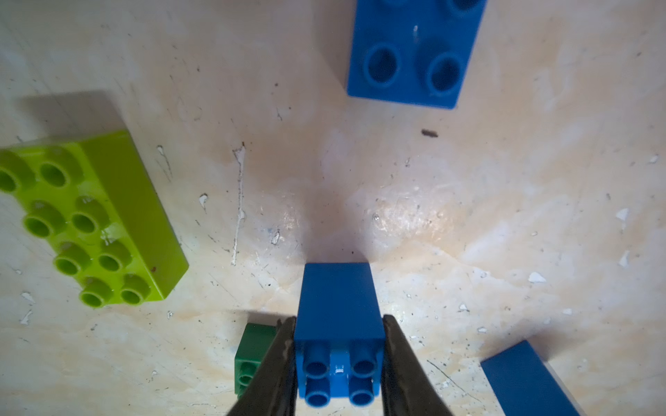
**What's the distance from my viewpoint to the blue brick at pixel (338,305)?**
Approx. 3.6 in.

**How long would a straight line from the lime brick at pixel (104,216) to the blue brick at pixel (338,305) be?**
Approx. 3.5 in.

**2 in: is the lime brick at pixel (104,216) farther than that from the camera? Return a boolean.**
True

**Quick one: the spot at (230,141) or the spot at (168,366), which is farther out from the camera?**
The spot at (168,366).

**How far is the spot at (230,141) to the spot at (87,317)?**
Approx. 5.4 in.

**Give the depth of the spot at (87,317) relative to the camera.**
Approx. 5.2 in.

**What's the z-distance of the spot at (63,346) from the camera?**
Approx. 5.6 in.

